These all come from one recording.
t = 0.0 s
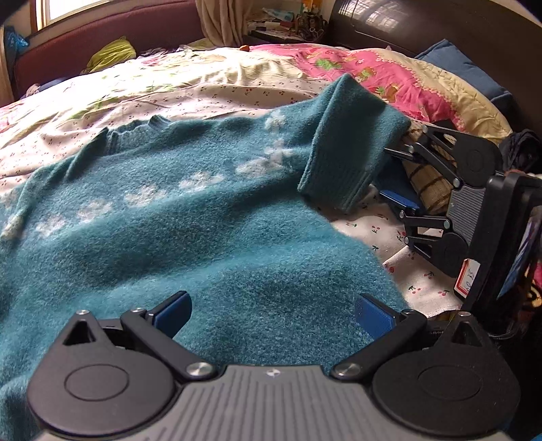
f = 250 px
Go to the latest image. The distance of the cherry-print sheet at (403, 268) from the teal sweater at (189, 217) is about 23.1 cm.
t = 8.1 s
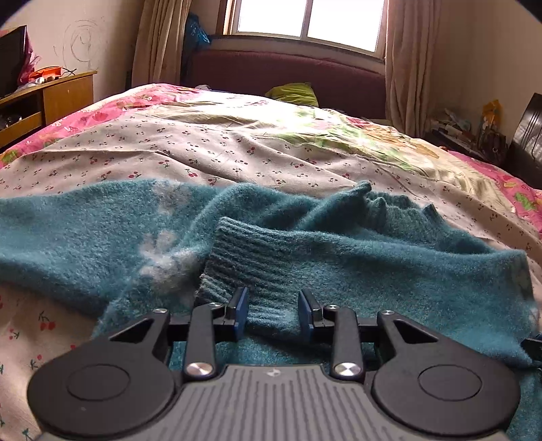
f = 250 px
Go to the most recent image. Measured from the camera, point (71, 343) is 10.6 cm away.
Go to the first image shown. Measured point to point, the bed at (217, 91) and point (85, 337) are 56.1 cm apart.
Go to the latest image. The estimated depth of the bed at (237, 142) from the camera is 39.1 cm.
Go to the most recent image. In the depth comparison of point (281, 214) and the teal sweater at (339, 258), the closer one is the teal sweater at (339, 258).
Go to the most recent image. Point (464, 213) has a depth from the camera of 36.4 cm.
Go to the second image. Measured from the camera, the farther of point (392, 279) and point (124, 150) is point (124, 150).
